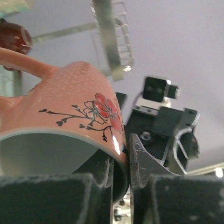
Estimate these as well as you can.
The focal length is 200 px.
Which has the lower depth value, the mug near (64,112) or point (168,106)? The mug near (64,112).
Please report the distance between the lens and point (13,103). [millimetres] Approx. 116 mm.
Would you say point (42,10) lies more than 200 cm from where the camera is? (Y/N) N.
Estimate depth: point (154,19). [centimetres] Approx. 74.4 cm.
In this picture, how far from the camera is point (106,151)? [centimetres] Approx. 9.9 cm.
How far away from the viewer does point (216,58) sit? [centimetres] Approx. 78.8 cm.
